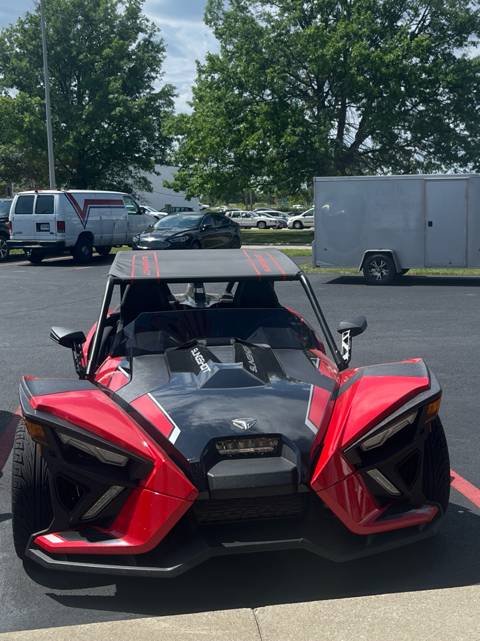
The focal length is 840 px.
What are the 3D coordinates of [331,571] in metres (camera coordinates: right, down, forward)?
(0.45, 1.24, 4.14)

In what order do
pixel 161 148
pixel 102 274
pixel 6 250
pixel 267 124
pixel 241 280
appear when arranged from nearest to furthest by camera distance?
pixel 241 280 → pixel 102 274 → pixel 6 250 → pixel 267 124 → pixel 161 148

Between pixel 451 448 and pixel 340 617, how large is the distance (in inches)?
116

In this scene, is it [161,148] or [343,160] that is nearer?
[343,160]

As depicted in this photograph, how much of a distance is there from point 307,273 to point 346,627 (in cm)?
2018

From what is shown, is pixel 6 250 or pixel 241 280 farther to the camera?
pixel 6 250

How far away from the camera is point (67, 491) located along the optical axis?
3.98m

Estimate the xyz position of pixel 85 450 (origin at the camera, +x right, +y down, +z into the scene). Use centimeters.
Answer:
(-69, 58, 381)

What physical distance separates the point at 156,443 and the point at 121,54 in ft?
150

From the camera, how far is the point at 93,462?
386 cm

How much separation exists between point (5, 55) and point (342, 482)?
1893 inches

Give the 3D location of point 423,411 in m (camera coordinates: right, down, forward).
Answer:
(0.90, 0.44, 4.07)

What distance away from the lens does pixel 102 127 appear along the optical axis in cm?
4576

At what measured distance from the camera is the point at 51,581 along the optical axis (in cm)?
414

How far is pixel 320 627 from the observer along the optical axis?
346cm

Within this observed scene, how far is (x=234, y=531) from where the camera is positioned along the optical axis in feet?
12.2

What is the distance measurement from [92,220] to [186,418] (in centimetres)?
2488

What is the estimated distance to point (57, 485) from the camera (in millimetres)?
3916

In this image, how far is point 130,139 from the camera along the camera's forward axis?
46.4 m

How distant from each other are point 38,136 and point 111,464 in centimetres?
4279

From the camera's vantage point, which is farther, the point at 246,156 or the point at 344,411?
the point at 246,156

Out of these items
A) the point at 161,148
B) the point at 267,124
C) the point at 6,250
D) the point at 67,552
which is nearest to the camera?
the point at 67,552

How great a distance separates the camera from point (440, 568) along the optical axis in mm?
4139
